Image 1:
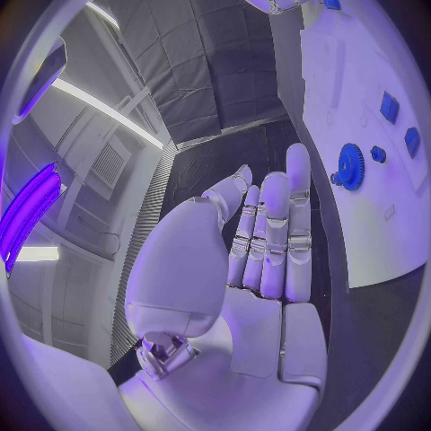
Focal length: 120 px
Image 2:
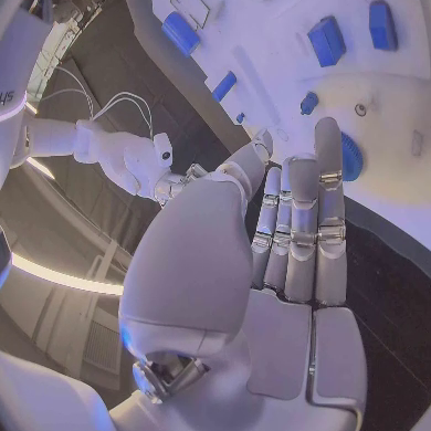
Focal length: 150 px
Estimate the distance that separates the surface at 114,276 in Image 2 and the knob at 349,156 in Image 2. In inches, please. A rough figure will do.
114

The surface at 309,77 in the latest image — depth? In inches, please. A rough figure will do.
4

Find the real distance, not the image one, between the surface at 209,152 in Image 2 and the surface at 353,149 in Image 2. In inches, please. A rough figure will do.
44

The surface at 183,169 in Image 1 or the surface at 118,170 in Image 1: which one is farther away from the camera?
surface at 118,170 in Image 1

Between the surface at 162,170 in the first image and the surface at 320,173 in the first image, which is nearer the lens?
surface at 320,173 in the first image

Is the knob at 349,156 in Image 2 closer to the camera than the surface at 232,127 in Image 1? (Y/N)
Y.

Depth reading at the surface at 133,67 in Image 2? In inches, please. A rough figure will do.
35

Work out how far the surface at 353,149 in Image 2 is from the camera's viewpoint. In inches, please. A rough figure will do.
4

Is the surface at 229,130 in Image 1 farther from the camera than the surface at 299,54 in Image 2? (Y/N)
Y.

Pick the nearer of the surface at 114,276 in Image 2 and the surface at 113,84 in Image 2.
surface at 113,84 in Image 2

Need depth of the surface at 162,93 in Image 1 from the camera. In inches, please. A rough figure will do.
34

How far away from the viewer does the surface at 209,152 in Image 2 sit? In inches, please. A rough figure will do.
45

